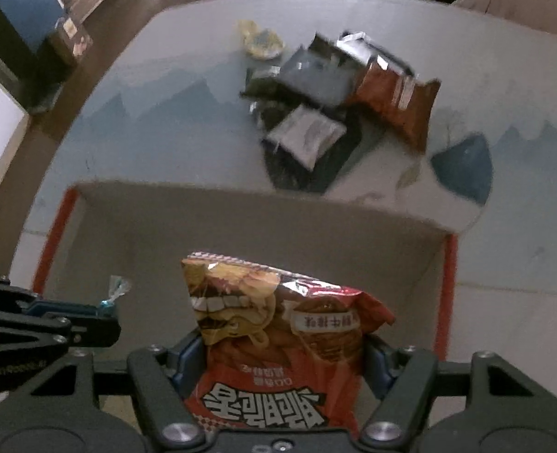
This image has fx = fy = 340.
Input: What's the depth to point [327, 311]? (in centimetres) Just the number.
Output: 11
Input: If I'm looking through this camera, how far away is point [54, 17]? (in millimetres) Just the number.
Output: 1569
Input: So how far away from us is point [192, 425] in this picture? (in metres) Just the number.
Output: 0.06
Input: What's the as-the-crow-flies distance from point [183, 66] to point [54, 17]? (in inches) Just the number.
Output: 82
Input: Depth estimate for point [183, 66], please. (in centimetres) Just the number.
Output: 44
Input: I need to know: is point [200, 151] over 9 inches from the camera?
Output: Yes.
